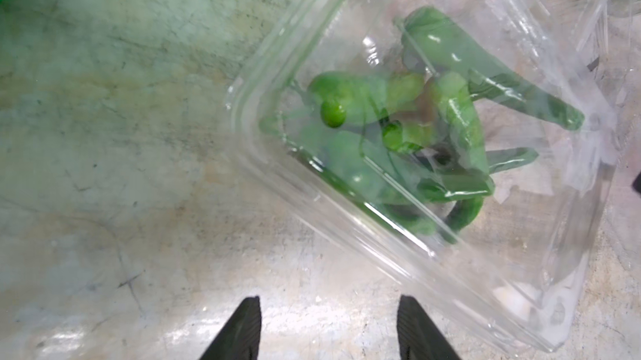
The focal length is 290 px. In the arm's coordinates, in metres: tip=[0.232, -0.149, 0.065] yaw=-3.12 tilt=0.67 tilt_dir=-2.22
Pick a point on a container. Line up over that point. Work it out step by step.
Container: at (507, 271)
Going straight down, the gripper lands at: (281, 262)
Offset right in the picture: about 0.177 m
Offset up in the picture: about -0.032 m
Picture right, in the arm's axes = (cos(yaw), sin(yaw)) = (cos(-3.12), sin(-3.12)) = (-1.000, -0.022)
Picture up, in the arm's axes = (-sin(yaw), cos(yaw)) = (0.022, -1.000)
Move = offset right * picture right + offset up * picture up = 0.177 * (-1.000, -0.022) + (-0.032) * (0.022, -1.000) = (-0.178, 0.028) m
Target = tip + move = (0.232, -0.149) + (-0.178, 0.028) = (0.054, -0.121) m
Length of the move = sqrt((-0.178)^2 + 0.028^2) = 0.180 m
Lined up before moving (within 0.02 m)? 0.180 >= 0.02, so no
